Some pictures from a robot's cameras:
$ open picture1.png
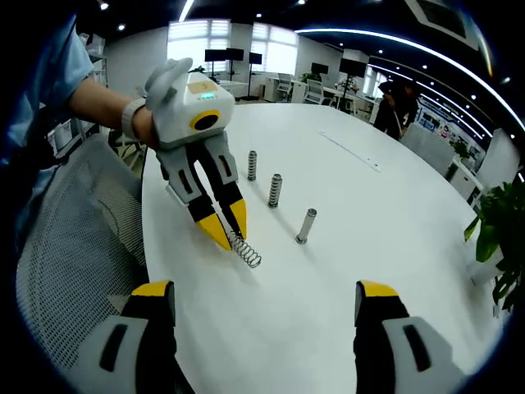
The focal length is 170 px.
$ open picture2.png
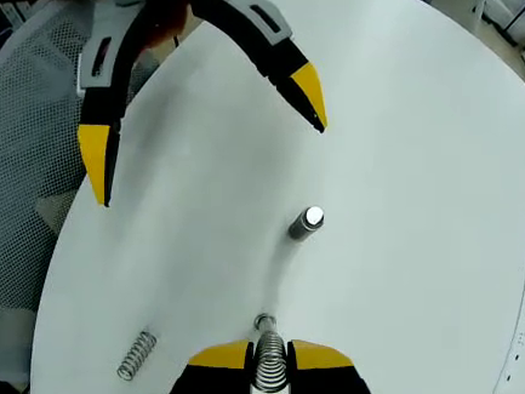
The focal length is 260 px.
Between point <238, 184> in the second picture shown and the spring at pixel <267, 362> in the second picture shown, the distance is 0.157m.
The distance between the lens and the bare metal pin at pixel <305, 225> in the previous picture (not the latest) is 0.218m.
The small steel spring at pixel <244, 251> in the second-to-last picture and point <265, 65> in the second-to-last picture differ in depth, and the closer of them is the small steel spring at pixel <244, 251> in the second-to-last picture.
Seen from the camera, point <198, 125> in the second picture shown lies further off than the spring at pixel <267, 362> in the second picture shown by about 0.150m.
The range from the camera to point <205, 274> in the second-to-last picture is 0.192m.
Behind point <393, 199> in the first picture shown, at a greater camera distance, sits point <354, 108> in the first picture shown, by 2.843m.
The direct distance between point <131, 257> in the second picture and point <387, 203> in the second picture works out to 0.242m.
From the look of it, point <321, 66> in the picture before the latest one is 3.700m from the camera.
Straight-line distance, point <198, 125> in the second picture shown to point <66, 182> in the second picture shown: 0.179m.
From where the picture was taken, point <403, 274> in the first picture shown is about 0.199m away.
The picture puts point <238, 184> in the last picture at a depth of 0.224m.
